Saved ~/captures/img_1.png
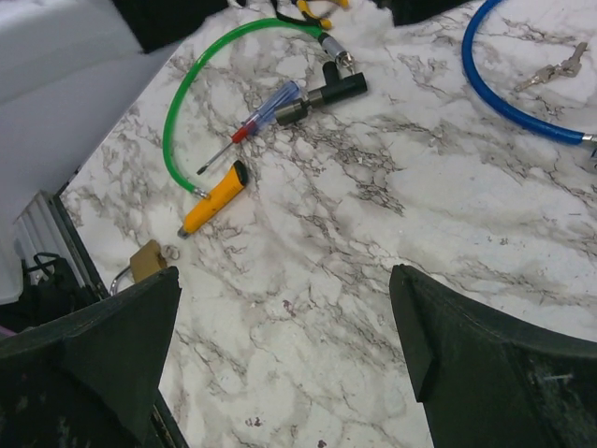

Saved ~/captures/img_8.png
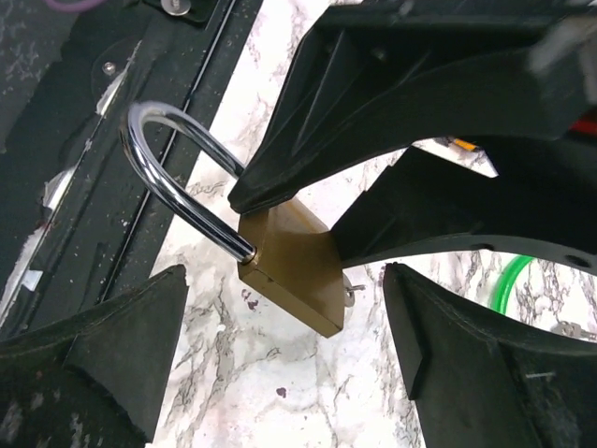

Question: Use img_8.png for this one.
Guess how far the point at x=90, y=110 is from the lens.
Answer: That's 0.341 m.

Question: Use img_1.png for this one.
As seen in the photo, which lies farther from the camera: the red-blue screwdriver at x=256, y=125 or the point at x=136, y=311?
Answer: The farther one is the red-blue screwdriver at x=256, y=125.

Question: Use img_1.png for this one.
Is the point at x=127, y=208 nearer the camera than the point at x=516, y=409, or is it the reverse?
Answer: The point at x=516, y=409 is closer.

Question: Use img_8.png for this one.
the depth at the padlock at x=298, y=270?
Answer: 0.143 m.

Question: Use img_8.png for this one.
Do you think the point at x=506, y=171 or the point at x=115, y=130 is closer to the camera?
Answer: The point at x=506, y=171, by the look of it.

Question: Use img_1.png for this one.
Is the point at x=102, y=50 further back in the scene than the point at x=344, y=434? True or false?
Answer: false

